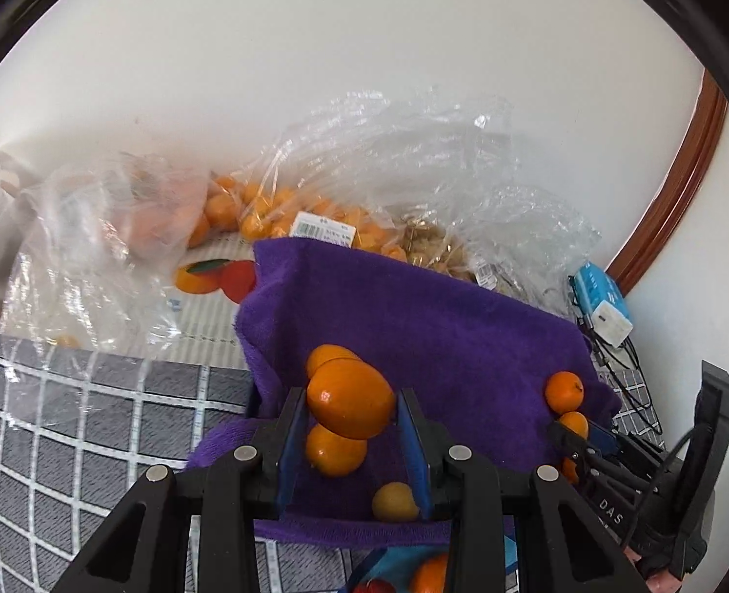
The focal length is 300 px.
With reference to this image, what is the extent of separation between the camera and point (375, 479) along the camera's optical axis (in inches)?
6.11

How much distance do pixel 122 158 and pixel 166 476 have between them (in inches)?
10.73

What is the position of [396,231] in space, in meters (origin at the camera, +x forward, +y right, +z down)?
(0.302, 0.033, -0.067)

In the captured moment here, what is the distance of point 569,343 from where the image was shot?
284mm

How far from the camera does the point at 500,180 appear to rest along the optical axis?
0.315 meters

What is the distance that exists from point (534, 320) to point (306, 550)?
0.292 m

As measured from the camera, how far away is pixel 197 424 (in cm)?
14.4

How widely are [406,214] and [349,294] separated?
0.128m

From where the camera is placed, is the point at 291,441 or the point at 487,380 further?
the point at 487,380

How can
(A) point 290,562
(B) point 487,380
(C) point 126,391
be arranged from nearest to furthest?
(A) point 290,562
(C) point 126,391
(B) point 487,380

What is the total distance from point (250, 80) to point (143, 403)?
1.007 feet

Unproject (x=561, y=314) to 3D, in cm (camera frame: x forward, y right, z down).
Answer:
(35.9, 28.1, 2.0)

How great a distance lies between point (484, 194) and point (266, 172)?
9.41 inches

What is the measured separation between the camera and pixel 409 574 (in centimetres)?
11.8

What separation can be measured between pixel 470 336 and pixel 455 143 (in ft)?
0.677

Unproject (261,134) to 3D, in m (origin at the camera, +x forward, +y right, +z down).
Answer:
(0.281, -0.109, -0.180)

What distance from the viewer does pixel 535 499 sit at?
53 millimetres

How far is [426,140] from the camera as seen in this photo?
0.912ft

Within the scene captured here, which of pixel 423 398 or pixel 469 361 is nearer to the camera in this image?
pixel 423 398

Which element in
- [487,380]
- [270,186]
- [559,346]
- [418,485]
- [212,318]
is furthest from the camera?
[559,346]

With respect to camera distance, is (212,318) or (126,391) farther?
(212,318)

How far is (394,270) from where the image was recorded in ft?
0.823

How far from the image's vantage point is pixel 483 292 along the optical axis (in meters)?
0.270
